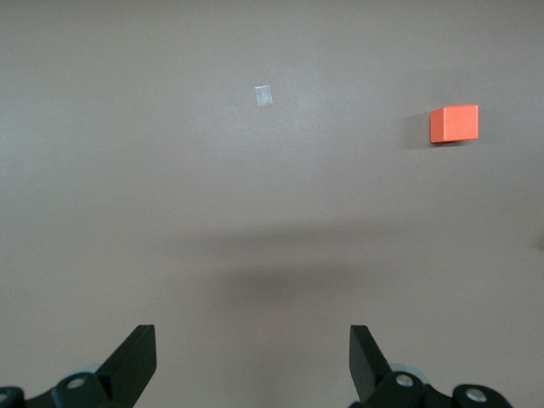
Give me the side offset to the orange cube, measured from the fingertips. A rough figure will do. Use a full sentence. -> I need to move sideways to line up with the orange cube, and the move is 27 centimeters to the right.
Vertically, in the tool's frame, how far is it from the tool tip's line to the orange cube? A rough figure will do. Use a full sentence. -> Looking through the wrist camera, the vertical separation between the gripper's forward line and the orange cube is 16 centimeters up.
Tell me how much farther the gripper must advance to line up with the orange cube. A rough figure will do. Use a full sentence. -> The approach depth from the fingertips to the orange cube is about 32 centimeters.
